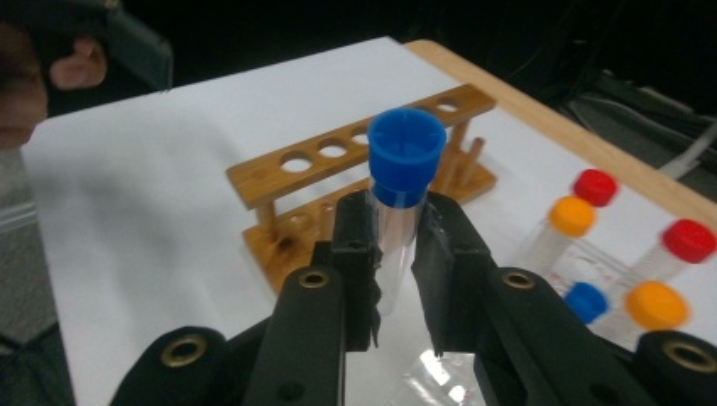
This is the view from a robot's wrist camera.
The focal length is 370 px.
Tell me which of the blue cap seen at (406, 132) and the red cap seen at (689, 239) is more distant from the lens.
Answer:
the red cap
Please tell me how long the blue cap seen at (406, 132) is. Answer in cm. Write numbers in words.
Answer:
two centimetres
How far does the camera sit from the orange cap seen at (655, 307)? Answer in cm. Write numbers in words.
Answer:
sixteen centimetres
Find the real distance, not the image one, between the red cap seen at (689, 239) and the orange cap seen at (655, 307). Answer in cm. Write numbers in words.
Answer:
five centimetres
